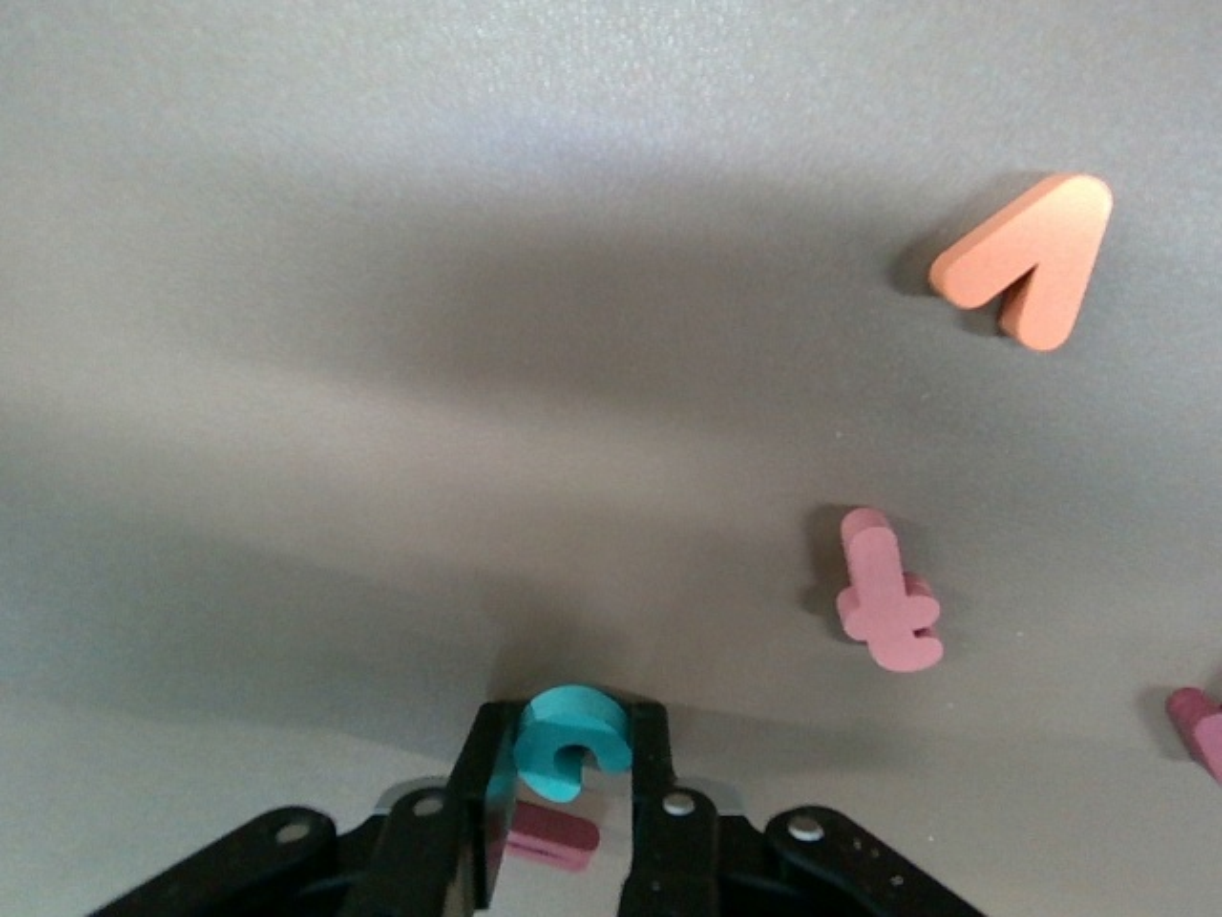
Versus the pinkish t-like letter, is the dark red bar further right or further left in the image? left
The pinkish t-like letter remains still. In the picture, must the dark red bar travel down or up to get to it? up
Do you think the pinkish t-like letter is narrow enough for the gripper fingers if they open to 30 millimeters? Yep
